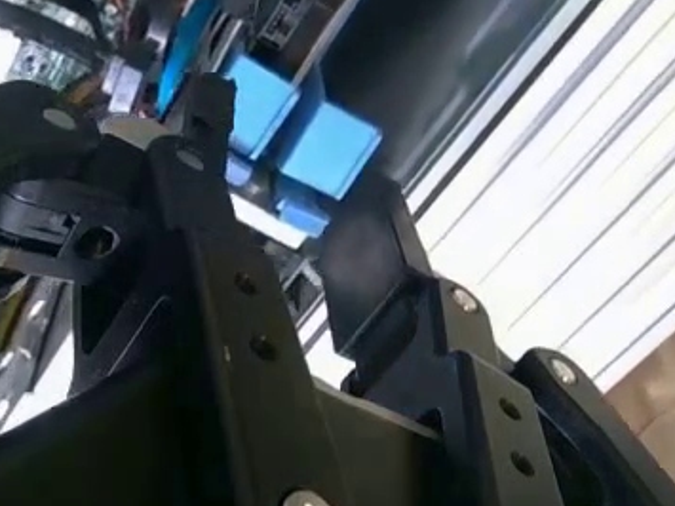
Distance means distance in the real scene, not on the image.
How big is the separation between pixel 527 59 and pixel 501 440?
143 millimetres

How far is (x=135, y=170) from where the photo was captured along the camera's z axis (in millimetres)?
107

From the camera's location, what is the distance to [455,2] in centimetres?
26.5

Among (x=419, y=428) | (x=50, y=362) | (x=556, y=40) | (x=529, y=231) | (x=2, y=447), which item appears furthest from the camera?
(x=529, y=231)

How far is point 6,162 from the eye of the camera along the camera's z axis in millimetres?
87

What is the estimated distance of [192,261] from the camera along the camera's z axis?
8.7cm

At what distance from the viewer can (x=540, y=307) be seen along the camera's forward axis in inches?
18.76

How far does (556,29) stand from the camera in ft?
0.666

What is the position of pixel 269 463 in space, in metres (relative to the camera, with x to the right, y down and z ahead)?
(-0.006, 0.019, 0.069)

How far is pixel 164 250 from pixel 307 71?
13.7 centimetres

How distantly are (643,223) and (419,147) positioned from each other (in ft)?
0.843

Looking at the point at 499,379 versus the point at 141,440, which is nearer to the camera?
the point at 141,440

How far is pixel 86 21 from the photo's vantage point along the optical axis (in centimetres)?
21.7

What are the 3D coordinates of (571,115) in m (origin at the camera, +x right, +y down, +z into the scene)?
(0.122, -0.073, 0.404)

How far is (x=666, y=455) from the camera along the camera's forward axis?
67.6cm

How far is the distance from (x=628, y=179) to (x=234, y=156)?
0.927ft

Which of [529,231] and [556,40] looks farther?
[529,231]

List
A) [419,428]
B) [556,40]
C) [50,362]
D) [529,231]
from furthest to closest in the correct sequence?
[529,231] > [50,362] > [556,40] > [419,428]

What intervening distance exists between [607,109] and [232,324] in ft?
1.204

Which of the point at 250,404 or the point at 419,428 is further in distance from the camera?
the point at 419,428

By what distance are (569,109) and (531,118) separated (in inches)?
0.78

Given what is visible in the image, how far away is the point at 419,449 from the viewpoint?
92 millimetres

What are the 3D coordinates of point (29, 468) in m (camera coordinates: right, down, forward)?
(-0.027, 0.019, 0.064)
